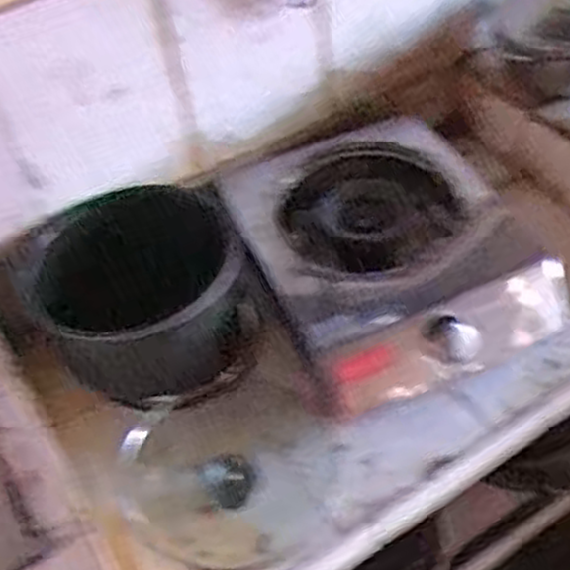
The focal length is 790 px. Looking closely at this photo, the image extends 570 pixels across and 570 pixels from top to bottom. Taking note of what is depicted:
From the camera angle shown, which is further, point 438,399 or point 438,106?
point 438,106

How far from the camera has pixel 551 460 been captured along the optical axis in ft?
3.39

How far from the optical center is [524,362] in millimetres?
877

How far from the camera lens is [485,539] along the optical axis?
1123 millimetres

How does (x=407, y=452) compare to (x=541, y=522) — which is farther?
(x=541, y=522)

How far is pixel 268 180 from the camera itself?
0.99 meters

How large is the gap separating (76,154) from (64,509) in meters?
0.39

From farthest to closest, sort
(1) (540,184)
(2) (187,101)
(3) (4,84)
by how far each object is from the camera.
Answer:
(1) (540,184), (2) (187,101), (3) (4,84)

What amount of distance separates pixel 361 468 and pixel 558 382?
0.797ft

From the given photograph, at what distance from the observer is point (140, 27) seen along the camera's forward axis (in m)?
0.84

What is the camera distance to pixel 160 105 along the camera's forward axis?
3.027 ft

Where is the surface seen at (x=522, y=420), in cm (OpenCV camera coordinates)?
(26.0, 14.7, 86.1)

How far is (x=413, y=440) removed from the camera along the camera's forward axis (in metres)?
0.84

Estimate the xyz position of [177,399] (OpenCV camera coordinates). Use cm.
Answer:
(-11.7, 12.5, 88.5)

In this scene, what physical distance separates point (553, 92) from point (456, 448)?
0.50 m

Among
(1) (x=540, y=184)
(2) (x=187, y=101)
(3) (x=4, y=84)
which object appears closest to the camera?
(3) (x=4, y=84)

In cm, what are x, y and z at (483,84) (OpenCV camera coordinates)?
(28.1, -28.4, 110.1)

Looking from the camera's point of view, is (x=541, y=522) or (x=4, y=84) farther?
(x=541, y=522)

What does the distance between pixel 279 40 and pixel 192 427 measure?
463mm

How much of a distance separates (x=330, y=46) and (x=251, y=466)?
20.15 inches

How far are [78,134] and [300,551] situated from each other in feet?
1.64

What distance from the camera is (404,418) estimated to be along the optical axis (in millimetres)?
855

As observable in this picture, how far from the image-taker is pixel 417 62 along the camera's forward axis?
1032 mm
